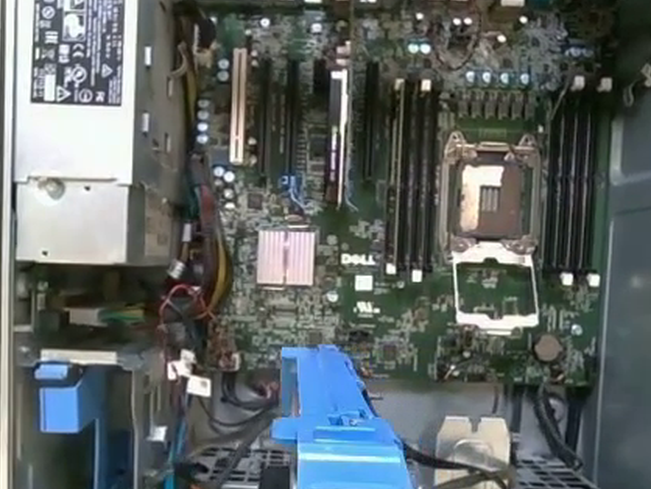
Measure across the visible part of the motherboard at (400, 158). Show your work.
Real size: about 29.4 cm
Opposite edges: (393, 377), (406, 2)
Size in pixels = sqrt((406 - 393)^2 + (377 - 2)^2) = 375 px
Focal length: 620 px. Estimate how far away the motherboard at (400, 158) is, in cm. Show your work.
Distance = focal length * real size / size in pixels = 620 * 29.4 / 375 = 48.6 cm
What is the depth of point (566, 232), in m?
0.485
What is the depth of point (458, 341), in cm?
49.2
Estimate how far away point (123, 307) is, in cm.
43.9
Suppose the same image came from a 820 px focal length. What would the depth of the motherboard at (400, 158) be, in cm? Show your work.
Distance = focal length * real size / size in pixels = 820 * 29.4 / 375 = 64.3 cm
